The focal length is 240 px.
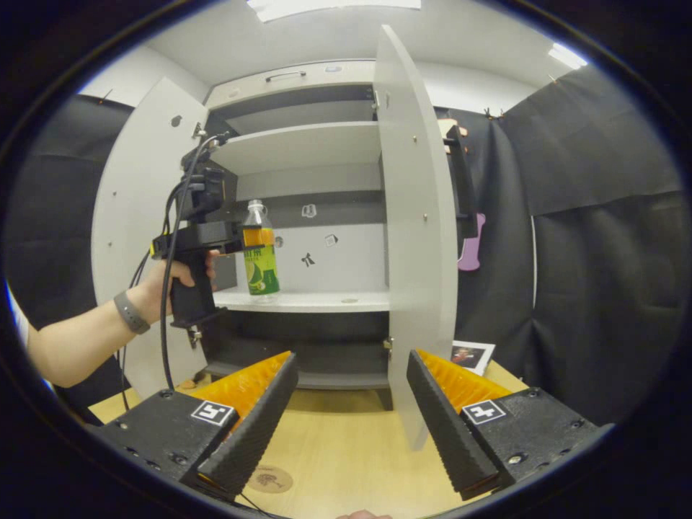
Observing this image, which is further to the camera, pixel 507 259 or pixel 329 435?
pixel 507 259

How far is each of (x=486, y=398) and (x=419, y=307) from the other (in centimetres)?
18.2

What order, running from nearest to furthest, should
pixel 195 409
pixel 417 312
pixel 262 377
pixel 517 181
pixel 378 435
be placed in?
pixel 195 409
pixel 262 377
pixel 417 312
pixel 378 435
pixel 517 181

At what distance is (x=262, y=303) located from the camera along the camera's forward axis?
48.5 cm

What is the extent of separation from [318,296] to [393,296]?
8.57 inches

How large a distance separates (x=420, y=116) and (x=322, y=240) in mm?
557

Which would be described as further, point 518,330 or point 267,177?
point 518,330

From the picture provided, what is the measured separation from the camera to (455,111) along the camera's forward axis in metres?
0.889

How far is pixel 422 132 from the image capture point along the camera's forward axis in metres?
0.189

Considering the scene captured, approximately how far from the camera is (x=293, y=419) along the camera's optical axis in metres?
0.454

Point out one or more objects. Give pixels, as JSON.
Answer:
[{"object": "table", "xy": [347, 461]}, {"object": "cabinet shelf", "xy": [318, 299]}]

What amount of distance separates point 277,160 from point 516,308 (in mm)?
1219

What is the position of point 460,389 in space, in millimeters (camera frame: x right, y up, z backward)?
(56, -72, -86)

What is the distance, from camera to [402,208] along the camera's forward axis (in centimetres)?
31.0

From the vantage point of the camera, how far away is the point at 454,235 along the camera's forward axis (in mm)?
179

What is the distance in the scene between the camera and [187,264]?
22.4 centimetres

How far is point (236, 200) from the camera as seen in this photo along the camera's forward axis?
0.707 m

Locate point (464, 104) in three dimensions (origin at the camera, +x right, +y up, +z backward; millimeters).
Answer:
(672, 1015, -894)
